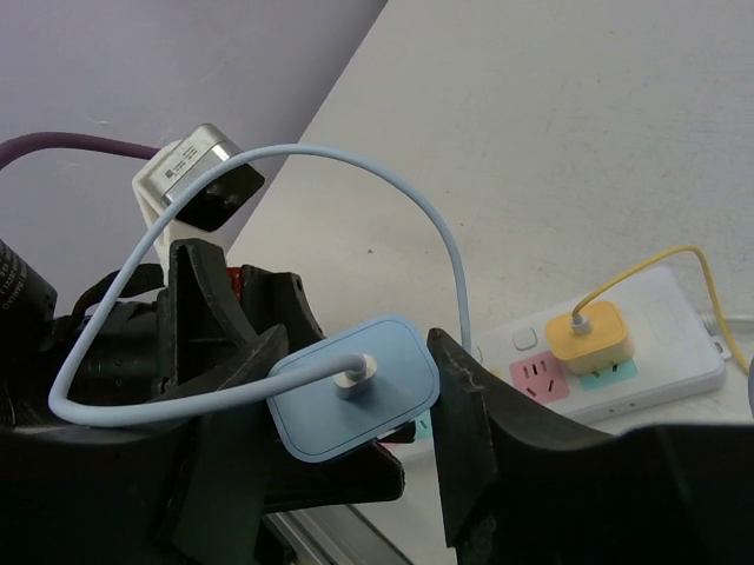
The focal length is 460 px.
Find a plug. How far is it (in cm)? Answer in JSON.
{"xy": [590, 344], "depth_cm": 26.1}
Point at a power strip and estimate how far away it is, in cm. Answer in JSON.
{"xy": [676, 364], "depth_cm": 27.0}
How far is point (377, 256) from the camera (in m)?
0.490
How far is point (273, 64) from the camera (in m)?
0.676
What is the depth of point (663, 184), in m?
0.351
